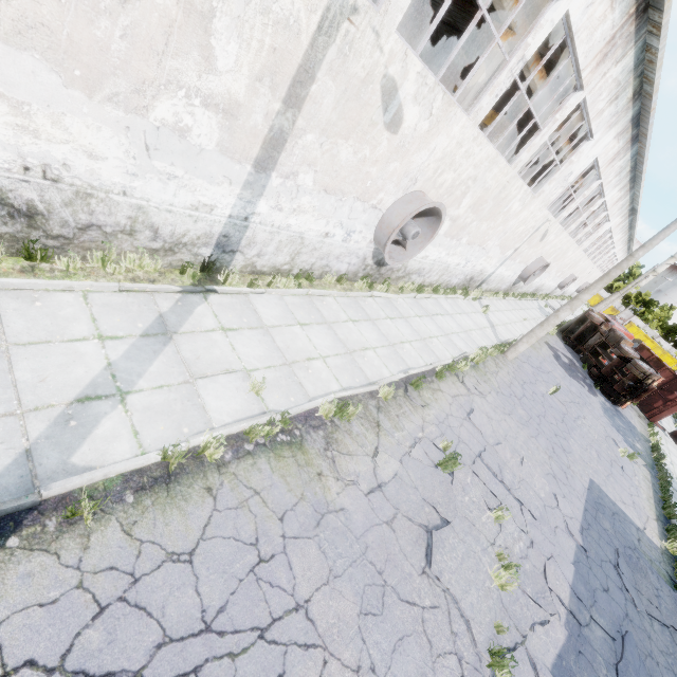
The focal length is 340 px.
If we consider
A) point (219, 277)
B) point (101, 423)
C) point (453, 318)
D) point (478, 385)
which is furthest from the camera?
point (453, 318)

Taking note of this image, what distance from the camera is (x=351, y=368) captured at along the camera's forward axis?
26.2ft

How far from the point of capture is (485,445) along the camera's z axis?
8992mm

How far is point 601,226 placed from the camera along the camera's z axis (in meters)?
27.3

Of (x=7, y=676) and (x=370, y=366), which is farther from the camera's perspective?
(x=370, y=366)

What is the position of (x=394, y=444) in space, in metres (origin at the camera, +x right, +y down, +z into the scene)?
(1.15, 2.20, 7.00)

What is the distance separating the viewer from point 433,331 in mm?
12398

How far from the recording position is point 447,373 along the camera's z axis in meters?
10.7

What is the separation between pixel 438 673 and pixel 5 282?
7.80 metres

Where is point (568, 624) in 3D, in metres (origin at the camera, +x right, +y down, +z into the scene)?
(4.26, 5.30, 6.27)

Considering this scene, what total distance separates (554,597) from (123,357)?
889 centimetres

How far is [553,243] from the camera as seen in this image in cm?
2241

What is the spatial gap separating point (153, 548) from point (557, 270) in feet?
117

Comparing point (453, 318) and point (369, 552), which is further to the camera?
point (453, 318)

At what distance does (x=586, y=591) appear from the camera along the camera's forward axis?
283 inches

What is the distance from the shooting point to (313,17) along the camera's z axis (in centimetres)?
484

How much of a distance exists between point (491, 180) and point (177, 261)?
10.2 m

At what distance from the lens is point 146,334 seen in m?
5.46

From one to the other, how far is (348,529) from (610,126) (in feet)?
56.9

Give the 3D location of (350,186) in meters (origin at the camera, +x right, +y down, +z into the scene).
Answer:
(0.28, -3.53, 7.87)

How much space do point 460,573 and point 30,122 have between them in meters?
8.82

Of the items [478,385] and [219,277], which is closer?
[219,277]

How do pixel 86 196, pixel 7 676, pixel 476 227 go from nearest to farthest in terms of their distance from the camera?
1. pixel 7 676
2. pixel 86 196
3. pixel 476 227
